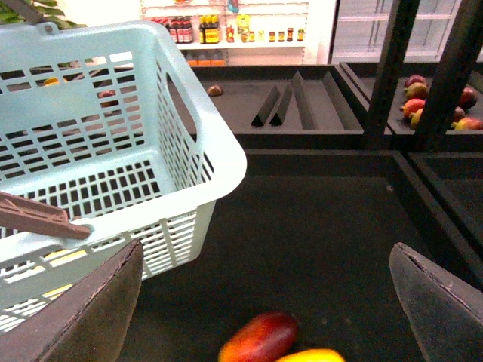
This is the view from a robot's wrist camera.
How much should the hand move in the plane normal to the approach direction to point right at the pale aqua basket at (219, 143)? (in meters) 0.026 meters left, then 0.023 meters down
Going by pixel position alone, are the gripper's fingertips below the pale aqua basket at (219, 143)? yes
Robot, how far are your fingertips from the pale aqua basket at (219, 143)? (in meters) approx 0.154 meters
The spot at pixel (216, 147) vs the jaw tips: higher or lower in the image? higher
